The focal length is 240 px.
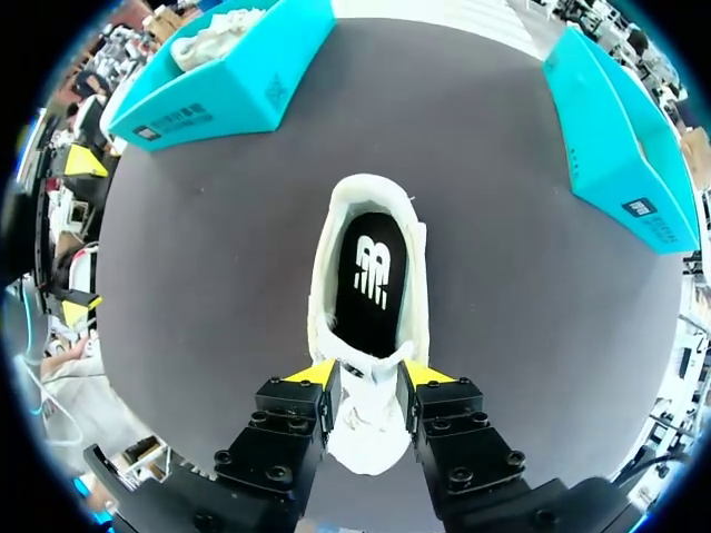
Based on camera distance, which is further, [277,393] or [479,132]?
[479,132]

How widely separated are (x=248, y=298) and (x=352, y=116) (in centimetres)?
25.5

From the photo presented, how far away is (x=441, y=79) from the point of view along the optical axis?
23.6 cm

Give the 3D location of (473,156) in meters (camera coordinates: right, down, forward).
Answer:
(0.136, -0.131, 0.228)

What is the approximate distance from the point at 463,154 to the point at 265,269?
265 millimetres

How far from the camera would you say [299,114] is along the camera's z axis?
26.0 cm

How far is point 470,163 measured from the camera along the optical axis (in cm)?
22.8

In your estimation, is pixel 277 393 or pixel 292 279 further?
pixel 292 279

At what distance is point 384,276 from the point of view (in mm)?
193

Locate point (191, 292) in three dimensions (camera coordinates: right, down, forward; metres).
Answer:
(-0.232, 0.034, 0.271)

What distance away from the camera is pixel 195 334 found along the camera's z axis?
269mm

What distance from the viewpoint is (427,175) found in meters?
0.23

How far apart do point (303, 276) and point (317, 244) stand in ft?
0.12

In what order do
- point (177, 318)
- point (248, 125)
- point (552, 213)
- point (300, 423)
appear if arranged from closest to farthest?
point (300, 423) → point (552, 213) → point (248, 125) → point (177, 318)

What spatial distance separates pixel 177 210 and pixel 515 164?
482 mm

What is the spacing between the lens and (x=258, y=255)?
257 mm

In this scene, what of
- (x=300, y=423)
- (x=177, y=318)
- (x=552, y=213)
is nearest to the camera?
(x=300, y=423)

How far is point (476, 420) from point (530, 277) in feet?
0.72

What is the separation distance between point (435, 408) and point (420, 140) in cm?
26.3

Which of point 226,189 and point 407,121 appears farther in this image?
point 226,189

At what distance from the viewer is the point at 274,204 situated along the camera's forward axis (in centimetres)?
25.7

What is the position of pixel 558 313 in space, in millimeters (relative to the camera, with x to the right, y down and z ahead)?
(248, 56, 204)

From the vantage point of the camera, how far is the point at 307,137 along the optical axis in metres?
0.26
